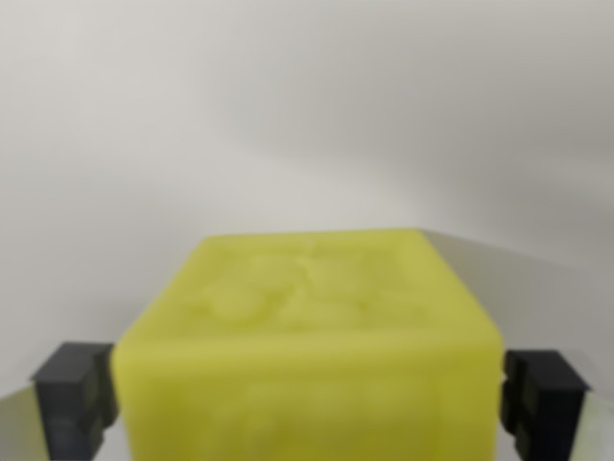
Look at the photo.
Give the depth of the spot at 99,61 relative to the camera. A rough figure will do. 10 centimeters
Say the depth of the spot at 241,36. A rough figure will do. 10 centimeters
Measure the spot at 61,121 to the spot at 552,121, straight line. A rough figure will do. 11 centimeters
